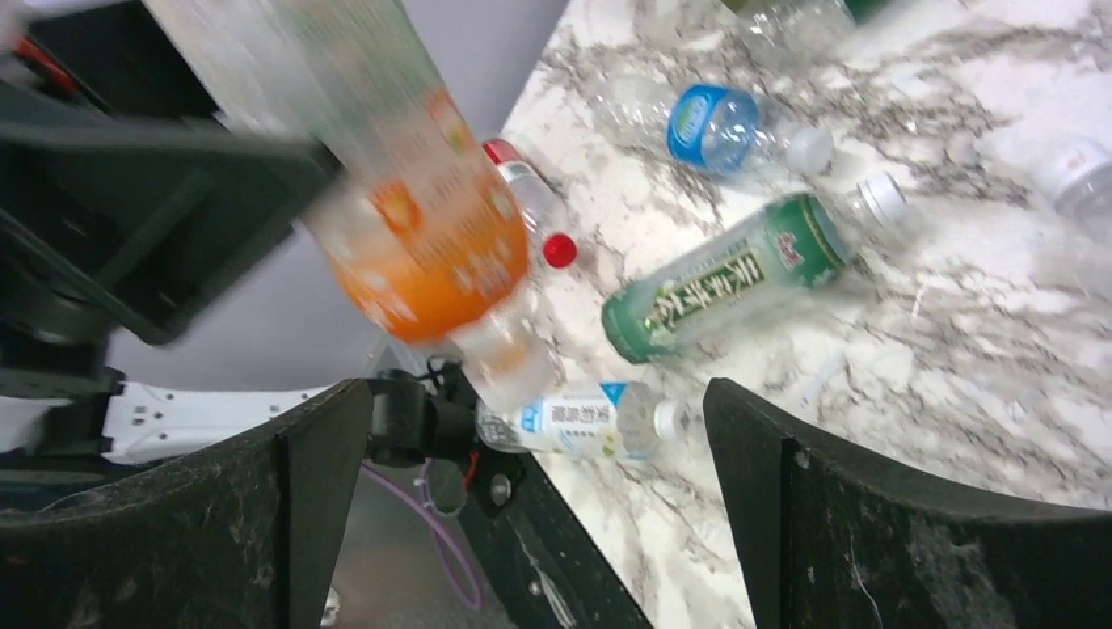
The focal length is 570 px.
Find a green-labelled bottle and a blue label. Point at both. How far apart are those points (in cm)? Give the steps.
Green-labelled bottle: at (786, 249), depth ~ 35.7 cm
Blue label: at (611, 387), depth ~ 44.4 cm
Offset across the image ~ 14.1 cm
Depth offset = 44.4 - 35.7 = 8.7 cm
Distance = sqrt(offset across the image**2 + depth offset**2) = sqrt(14.1**2 + 8.7**2) = 16.6 cm
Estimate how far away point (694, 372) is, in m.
0.455
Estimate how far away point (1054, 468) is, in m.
0.291
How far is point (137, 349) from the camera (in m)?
0.683
